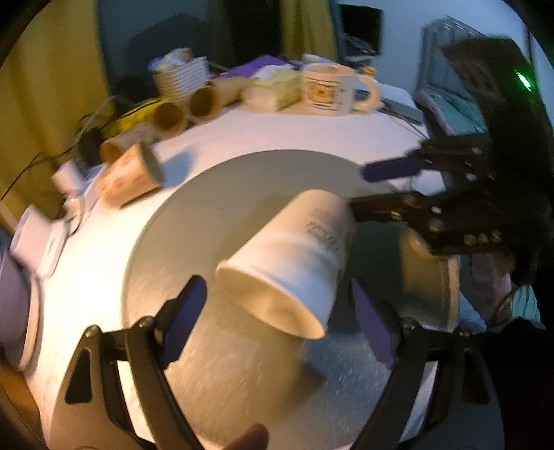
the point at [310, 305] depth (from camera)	9 centimetres
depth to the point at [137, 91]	42 centimetres
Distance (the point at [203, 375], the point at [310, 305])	11 centimetres
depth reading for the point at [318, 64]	32 centimetres
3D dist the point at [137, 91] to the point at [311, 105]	49 centimetres
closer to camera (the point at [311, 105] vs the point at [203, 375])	The point at [203, 375]
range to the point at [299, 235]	11 centimetres
